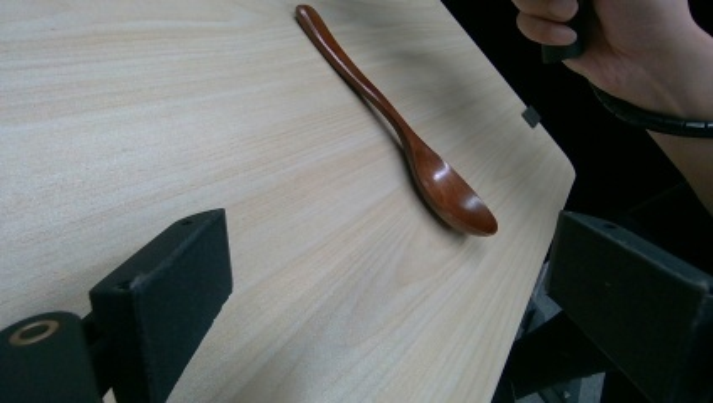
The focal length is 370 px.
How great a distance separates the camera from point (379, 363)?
0.142 meters

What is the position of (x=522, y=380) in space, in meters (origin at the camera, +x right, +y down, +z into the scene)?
(0.207, 0.223, 0.453)

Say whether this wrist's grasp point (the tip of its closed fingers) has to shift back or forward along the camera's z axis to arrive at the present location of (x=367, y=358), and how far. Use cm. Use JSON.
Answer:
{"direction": "forward", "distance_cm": 2.7}

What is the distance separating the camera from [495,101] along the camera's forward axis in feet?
1.227

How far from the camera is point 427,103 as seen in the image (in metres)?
0.281

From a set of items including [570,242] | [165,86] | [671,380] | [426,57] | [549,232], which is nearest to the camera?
[671,380]

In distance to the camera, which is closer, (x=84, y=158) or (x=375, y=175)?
(x=84, y=158)

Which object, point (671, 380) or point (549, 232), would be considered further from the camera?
point (549, 232)

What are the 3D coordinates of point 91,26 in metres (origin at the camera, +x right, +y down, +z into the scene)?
(-0.104, -0.069, 0.142)

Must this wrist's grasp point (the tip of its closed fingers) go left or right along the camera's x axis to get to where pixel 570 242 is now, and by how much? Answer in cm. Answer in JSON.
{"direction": "right", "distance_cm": 4.3}

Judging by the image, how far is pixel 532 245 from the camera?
0.266 metres

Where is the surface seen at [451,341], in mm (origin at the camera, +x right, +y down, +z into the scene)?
(44, 66, 171)

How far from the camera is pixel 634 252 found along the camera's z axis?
7.1 cm

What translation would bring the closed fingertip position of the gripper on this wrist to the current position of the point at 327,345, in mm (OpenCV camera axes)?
(-20, 45, 20)

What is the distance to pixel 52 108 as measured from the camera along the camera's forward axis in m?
0.118

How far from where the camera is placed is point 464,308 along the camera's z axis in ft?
0.617

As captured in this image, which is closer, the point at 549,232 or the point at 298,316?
the point at 298,316

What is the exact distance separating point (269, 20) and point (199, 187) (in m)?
0.128

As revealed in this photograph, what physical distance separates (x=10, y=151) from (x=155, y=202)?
4.0cm

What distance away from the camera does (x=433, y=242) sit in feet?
0.655

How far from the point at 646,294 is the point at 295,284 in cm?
10.5

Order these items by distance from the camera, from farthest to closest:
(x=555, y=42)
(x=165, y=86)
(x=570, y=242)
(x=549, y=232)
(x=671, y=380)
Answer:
(x=549, y=232) → (x=555, y=42) → (x=165, y=86) → (x=570, y=242) → (x=671, y=380)

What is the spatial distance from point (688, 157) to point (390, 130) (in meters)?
0.222

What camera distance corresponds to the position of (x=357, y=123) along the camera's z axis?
0.213 metres

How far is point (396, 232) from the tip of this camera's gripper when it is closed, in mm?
74

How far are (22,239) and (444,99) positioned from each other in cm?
27.7
